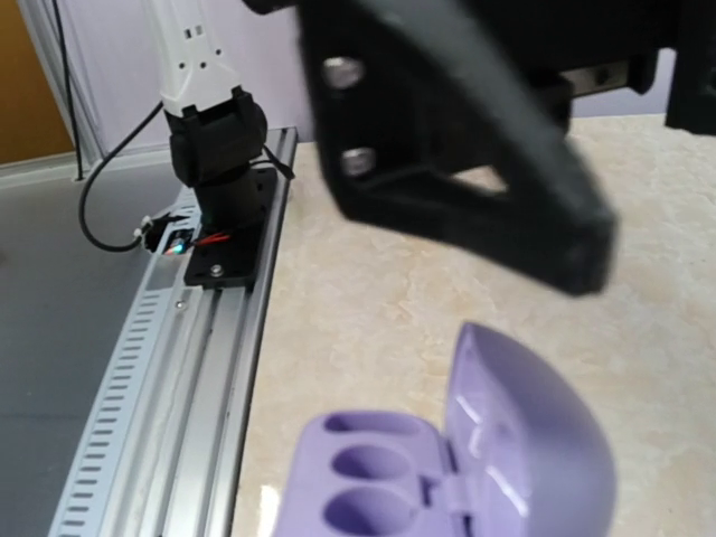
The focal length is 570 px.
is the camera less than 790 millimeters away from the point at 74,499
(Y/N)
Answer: Y
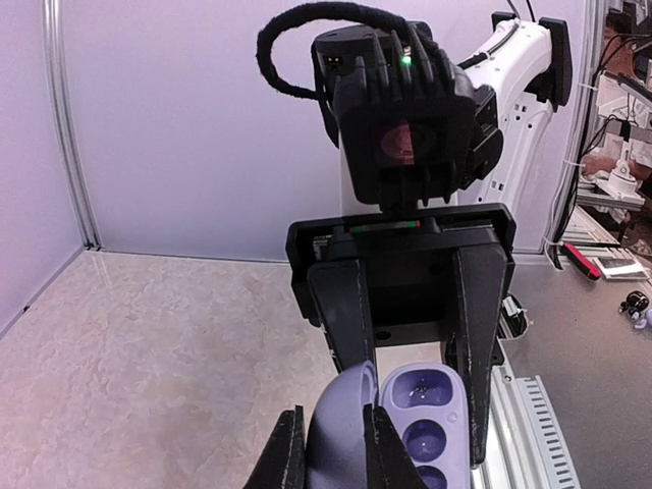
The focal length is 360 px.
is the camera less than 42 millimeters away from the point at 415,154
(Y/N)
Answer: N
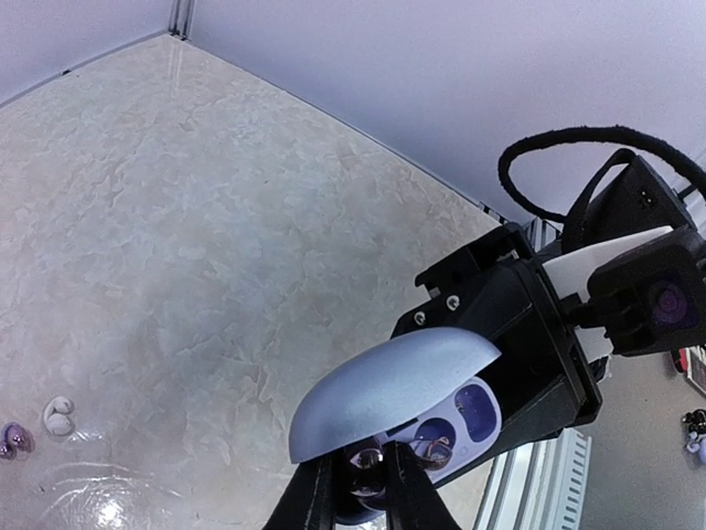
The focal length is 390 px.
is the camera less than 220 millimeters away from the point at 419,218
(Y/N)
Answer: N
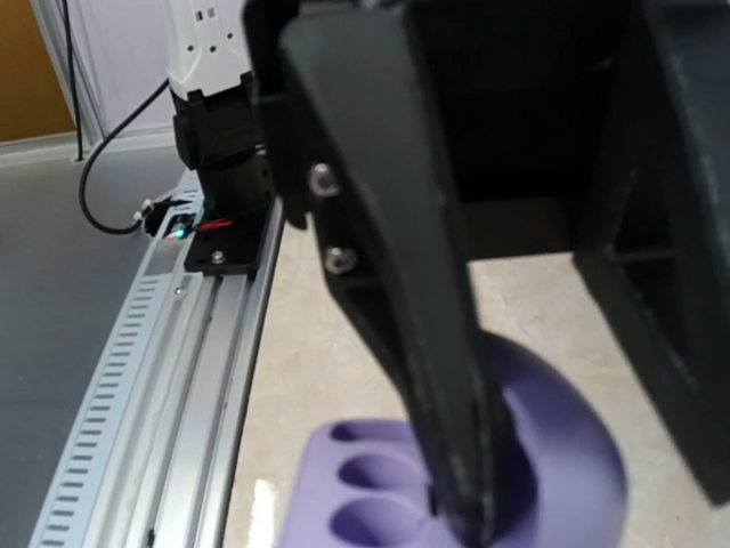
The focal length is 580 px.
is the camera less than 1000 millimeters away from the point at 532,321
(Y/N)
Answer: Y
